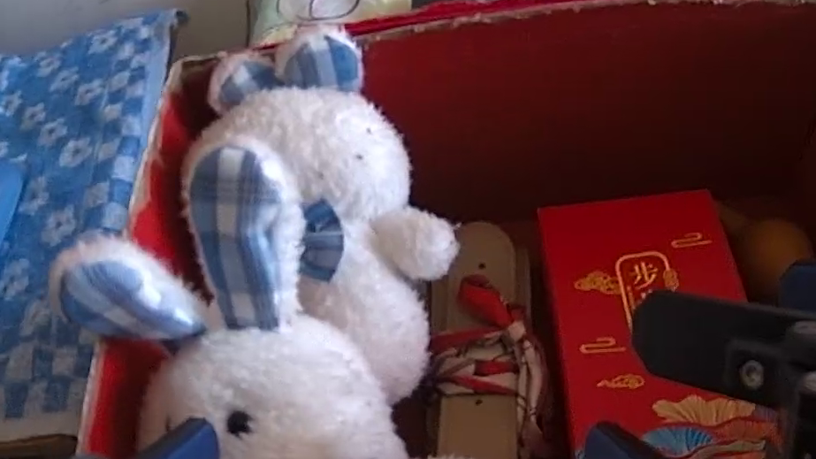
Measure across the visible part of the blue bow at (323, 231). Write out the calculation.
Real size ~ 2.6 cm
Endpoints: (320, 280), (325, 201)
Apparent size = sqrt((325 - 320)**2 + (280 - 201)**2) = 79 px
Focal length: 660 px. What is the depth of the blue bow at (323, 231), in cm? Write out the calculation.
Distance from the camera = focal length * real size / apparent size = 660 * 2.6 / 79 = 21.7 cm
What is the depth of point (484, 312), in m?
0.260
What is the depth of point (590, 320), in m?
0.243
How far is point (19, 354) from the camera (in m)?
0.349
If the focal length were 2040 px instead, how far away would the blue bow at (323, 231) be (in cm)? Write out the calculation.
Distance from the camera = focal length * real size / apparent size = 2040 * 2.6 / 79 = 67.1 cm
